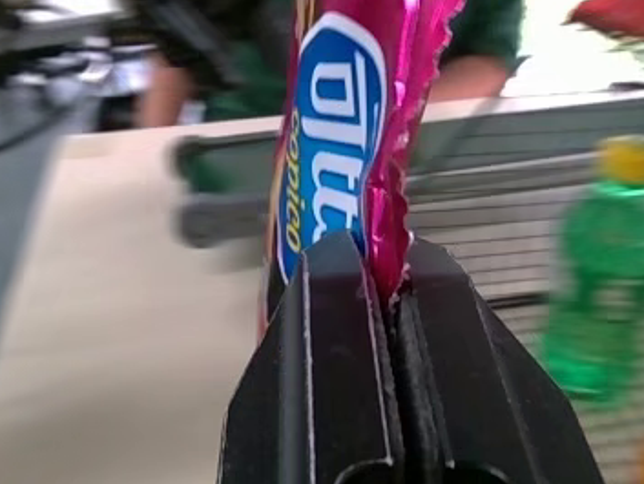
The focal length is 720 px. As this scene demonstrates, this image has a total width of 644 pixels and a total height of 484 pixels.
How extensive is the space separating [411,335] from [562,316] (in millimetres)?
355

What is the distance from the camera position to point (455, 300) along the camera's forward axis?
0.074 metres

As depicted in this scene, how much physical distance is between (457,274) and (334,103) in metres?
0.037

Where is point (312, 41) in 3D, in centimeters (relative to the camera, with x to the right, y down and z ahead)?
(-0.1, -3.1, 10.8)

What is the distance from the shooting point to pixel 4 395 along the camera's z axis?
1.443 ft

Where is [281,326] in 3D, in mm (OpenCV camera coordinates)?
(-4, 8, 73)

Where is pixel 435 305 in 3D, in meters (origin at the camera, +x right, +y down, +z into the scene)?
(0.011, 0.006, 0.073)

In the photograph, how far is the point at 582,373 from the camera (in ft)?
1.364

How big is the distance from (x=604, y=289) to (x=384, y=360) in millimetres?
342

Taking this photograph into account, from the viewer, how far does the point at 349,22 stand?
0.095m

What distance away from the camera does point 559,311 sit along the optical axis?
1.321ft

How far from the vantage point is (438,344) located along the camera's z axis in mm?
69

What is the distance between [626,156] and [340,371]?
33.4 cm

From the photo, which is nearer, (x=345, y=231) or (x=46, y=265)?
(x=345, y=231)

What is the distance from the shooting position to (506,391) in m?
0.065

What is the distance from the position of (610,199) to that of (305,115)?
29.4cm

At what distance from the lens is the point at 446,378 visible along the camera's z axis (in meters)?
0.065

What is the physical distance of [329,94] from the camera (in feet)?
0.347

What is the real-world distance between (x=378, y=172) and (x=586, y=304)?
1.084ft

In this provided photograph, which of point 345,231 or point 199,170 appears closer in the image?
point 345,231
